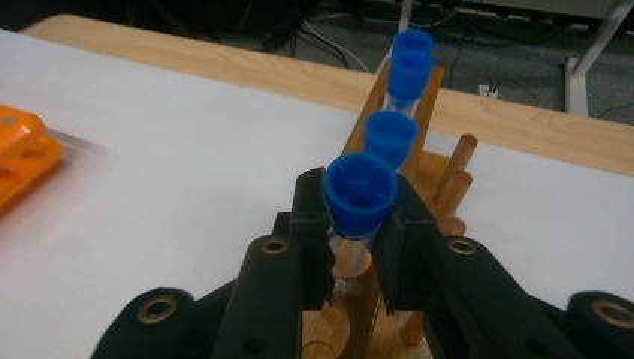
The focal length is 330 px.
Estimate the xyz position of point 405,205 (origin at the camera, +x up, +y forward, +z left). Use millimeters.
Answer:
(-7, 82, -23)

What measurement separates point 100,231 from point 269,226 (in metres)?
0.119

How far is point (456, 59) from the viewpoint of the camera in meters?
1.484

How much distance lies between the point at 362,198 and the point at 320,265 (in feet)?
0.072

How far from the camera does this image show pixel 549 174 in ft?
0.820

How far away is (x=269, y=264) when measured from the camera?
0.215 ft

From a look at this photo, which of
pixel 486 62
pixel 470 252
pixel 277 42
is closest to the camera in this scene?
pixel 470 252

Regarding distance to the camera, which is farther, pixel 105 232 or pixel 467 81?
pixel 467 81

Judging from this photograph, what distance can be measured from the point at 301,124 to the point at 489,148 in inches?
6.36

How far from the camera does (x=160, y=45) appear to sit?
1.424 feet

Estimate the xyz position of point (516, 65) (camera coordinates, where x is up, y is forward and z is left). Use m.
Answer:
(0.515, 1.441, -0.899)

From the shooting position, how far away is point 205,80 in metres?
0.342

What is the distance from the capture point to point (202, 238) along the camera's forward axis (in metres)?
0.221

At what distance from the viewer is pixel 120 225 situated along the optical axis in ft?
0.754

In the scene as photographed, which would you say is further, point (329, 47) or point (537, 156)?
point (329, 47)

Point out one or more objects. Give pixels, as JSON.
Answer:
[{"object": "wooden rack", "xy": [437, 169]}]

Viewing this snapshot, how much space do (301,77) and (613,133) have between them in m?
0.315

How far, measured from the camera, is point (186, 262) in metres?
0.210
